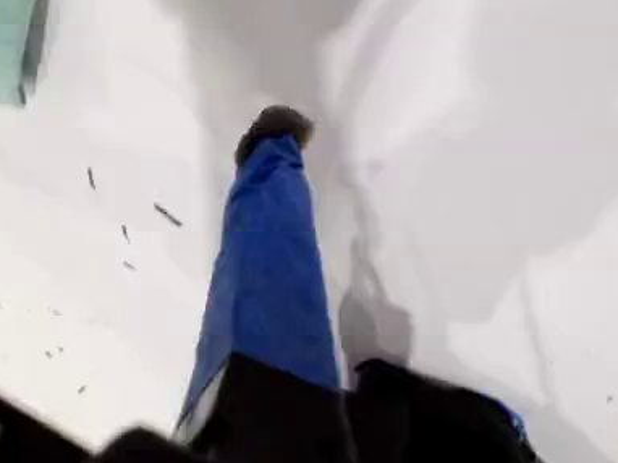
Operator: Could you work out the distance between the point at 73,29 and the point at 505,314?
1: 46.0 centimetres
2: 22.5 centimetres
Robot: 2: 22.5 centimetres
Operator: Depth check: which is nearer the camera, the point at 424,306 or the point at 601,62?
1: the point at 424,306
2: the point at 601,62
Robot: 2: the point at 601,62
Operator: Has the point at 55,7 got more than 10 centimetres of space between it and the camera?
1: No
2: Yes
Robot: 2: Yes
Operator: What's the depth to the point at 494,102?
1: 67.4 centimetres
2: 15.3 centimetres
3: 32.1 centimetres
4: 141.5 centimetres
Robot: 3: 32.1 centimetres
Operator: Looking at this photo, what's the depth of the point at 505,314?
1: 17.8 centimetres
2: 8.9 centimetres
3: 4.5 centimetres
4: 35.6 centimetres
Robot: 4: 35.6 centimetres
